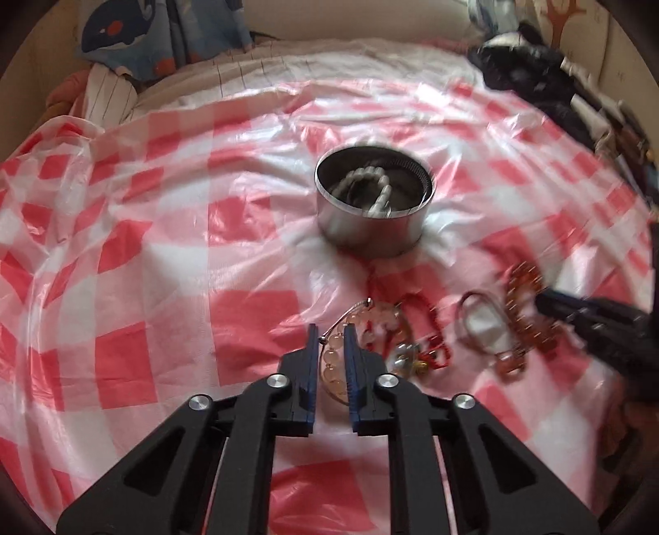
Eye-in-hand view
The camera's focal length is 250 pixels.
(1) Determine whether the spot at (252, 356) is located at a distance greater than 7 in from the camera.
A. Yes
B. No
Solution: B. No
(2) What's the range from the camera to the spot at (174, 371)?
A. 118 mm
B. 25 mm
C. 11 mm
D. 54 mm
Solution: A. 118 mm
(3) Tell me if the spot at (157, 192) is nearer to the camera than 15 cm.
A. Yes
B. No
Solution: B. No
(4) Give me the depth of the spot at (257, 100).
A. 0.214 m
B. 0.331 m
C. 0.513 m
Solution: B. 0.331 m
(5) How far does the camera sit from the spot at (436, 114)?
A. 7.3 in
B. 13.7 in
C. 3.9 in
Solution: B. 13.7 in
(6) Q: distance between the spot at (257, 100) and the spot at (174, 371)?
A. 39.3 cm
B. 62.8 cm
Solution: A. 39.3 cm
